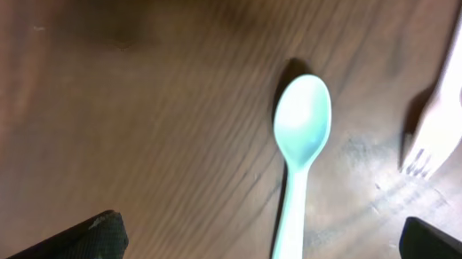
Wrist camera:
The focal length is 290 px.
If the wrist camera rolled 180 degrees about its lens axis, on which side of the white fork @ (x=442, y=126) would the light blue-green spoon @ (x=301, y=123) appear, right or left?
Right.
Suppose the arm on whichever side of the frame is closer handles the white fork @ (x=442, y=126). Is that the left-side arm?
No.
If the photo were rotated 180 degrees, which side would the light blue-green spoon @ (x=301, y=123) end up on, right or left?
Left.
